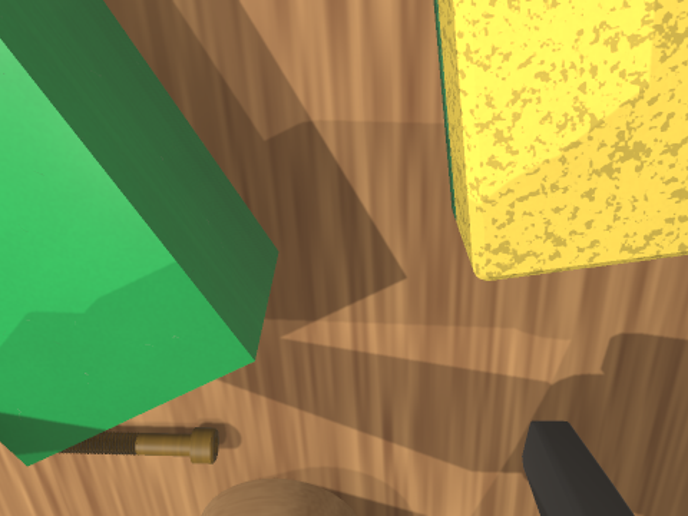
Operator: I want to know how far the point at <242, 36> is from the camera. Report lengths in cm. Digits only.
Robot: 11.7
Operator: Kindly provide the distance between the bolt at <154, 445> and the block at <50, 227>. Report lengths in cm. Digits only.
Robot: 8.6
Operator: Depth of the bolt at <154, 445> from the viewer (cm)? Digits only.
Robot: 15.9
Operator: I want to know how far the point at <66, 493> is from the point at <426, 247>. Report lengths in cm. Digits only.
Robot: 13.0
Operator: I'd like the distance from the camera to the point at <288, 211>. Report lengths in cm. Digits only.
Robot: 13.5
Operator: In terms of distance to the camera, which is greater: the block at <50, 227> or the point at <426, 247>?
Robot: point at <426, 247>
